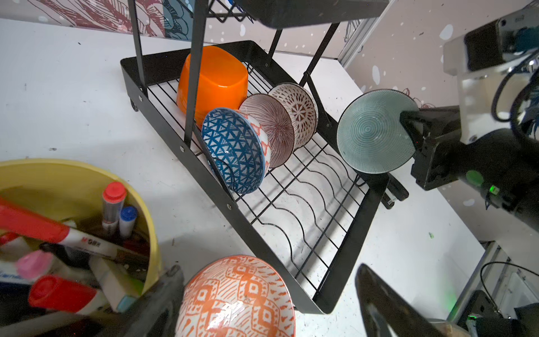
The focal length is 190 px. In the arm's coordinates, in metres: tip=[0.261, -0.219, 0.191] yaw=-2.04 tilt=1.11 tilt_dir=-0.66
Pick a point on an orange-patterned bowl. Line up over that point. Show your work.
Orange-patterned bowl: pixel (236, 301)
Going straight down, the gripper lands at: (218, 292)
Error right in the picture ≈ 0.022 m
Error up in the picture ≈ -0.007 m
Picture right, in the arm's axes = (cos(yaw), sin(yaw)) = (cos(-2.04), sin(-2.04)) = (-0.452, -0.892)
Picture up, in the arm's axes = (-sin(yaw), cos(yaw)) = (0.892, -0.452)
Move = error right × picture right + error up × picture up = 0.022 × (-0.452, -0.892) + (-0.007) × (0.892, -0.452) = (-0.016, -0.016) m
Goal = tip + move = (0.261, -0.219) + (-0.016, -0.016) = (0.245, -0.235) m
Length of the move = √((-0.016)² + (-0.016)²) = 0.023 m
Lined up to begin with (within 0.02 m)? 0.023 ≥ 0.02, so no
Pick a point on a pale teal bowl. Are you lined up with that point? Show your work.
Pale teal bowl: pixel (371, 131)
Going straight down, the gripper lands at: (218, 292)
Error right in the picture ≈ 0.181 m
Error up in the picture ≈ 0.185 m
Picture right, in the arm's axes = (cos(yaw), sin(yaw)) = (cos(-2.04), sin(-2.04)) = (-0.452, -0.892)
Picture up, in the arm's axes = (-sin(yaw), cos(yaw)) = (0.892, -0.452)
Move = error right × picture right + error up × picture up = 0.181 × (-0.452, -0.892) + 0.185 × (0.892, -0.452) = (0.083, -0.245) m
Goal = tip + move = (0.261, -0.219) + (0.083, -0.245) = (0.344, -0.464) m
Length of the move = √(0.083² + (-0.245)²) = 0.259 m
Lined up (within 0.02 m)? 0.259 ≥ 0.02, so no
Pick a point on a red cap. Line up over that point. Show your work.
Red cap: pixel (46, 225)
Going straight down, the gripper lands at: (218, 292)
Error right in the picture ≈ -0.113 m
Error up in the picture ≈ 0.024 m
Picture right, in the arm's axes = (cos(yaw), sin(yaw)) = (cos(-2.04), sin(-2.04)) = (-0.452, -0.892)
Picture up, in the arm's axes = (-sin(yaw), cos(yaw)) = (0.892, -0.452)
Move = error right × picture right + error up × picture up = -0.113 × (-0.452, -0.892) + 0.024 × (0.892, -0.452) = (0.072, 0.090) m
Goal = tip + move = (0.261, -0.219) + (0.072, 0.090) = (0.333, -0.129) m
Length of the move = √(0.072² + 0.090²) = 0.115 m
Lined up to begin with (within 0.02 m)? 0.115 ≥ 0.02, so no
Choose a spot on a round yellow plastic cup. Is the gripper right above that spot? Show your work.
Round yellow plastic cup: pixel (73, 169)
Going straight down, the gripper lands at: (218, 292)
Error right in the picture ≈ -0.110 m
Error up in the picture ≈ 0.051 m
Picture right, in the arm's axes = (cos(yaw), sin(yaw)) = (cos(-2.04), sin(-2.04)) = (-0.452, -0.892)
Picture up, in the arm's axes = (-sin(yaw), cos(yaw)) = (0.892, -0.452)
Move = error right × picture right + error up × picture up = -0.110 × (-0.452, -0.892) + 0.051 × (0.892, -0.452) = (0.095, 0.075) m
Goal = tip + move = (0.261, -0.219) + (0.095, 0.075) = (0.356, -0.144) m
Length of the move = √(0.095² + 0.075²) = 0.121 m
Lined up (within 0.02 m)? 0.121 ≥ 0.02, so no
